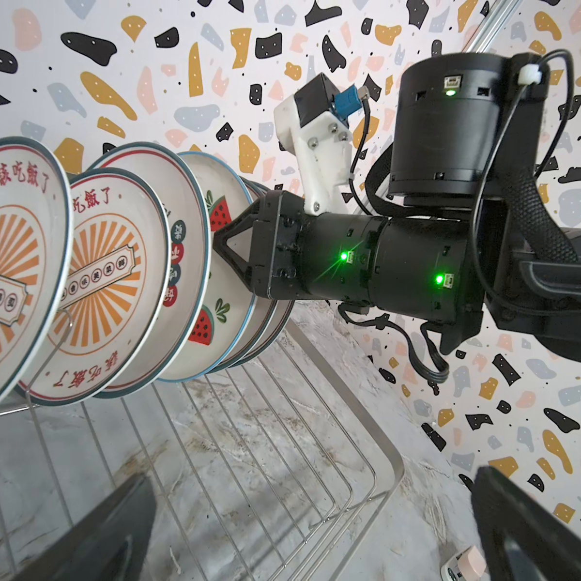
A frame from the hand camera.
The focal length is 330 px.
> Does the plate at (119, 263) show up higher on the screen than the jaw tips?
Yes
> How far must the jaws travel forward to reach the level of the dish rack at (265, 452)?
19.7 centimetres
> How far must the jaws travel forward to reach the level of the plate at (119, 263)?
18.7 centimetres
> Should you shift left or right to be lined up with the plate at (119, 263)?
Left
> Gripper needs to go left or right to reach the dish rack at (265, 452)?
Left
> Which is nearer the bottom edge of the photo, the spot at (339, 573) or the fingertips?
The spot at (339, 573)
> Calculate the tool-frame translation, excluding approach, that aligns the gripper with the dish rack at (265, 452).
Left: 5.0 centimetres, down: 21.3 centimetres
